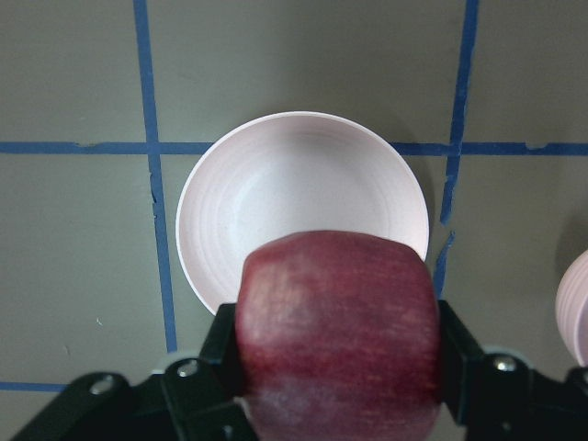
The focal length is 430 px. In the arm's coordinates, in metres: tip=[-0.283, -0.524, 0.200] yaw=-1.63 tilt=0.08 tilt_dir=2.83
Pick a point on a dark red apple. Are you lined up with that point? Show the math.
Dark red apple: pixel (337, 316)
Spot straight below the gripper: (332, 323)
Gap right in the picture ≈ 0.001 m
Gap up in the picture ≈ 0.021 m
Picture right, in the arm's axes = (cos(yaw), sin(yaw)) = (cos(-1.63), sin(-1.63)) = (-0.059, -0.998)
Picture up, in the arm's axes = (-sin(yaw), cos(yaw)) = (0.998, -0.059)
Move = gap right · picture right + gap up · picture up = 0.001 · (-0.059, -0.998) + 0.021 · (0.998, -0.059) = (0.021, -0.002) m
New position = tip + move = (-0.283, -0.524) + (0.021, -0.002) = (-0.262, -0.526) m
Distance to move = √(0.021² + (-0.002)²) = 0.021 m
Lined up (within 0.02 m)? 0.021 ≥ 0.02, so no
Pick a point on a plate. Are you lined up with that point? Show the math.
Plate: pixel (290, 172)
Spot straight below the gripper: (332, 323)
Gap right in the picture ≈ -0.027 m
Gap up in the picture ≈ 0.021 m
Picture right, in the arm's axes = (cos(yaw), sin(yaw)) = (cos(-1.63), sin(-1.63)) = (-0.059, -0.998)
Picture up, in the arm's axes = (-sin(yaw), cos(yaw)) = (0.998, -0.059)
Move = gap right · picture right + gap up · picture up = -0.027 · (-0.059, -0.998) + 0.021 · (0.998, -0.059) = (0.023, 0.026) m
New position = tip + move = (-0.283, -0.524) + (0.023, 0.026) = (-0.260, -0.498) m
Distance to move = √(0.023² + 0.026²) = 0.035 m
Lined up (within 0.02 m)? 0.035 ≥ 0.02, so no
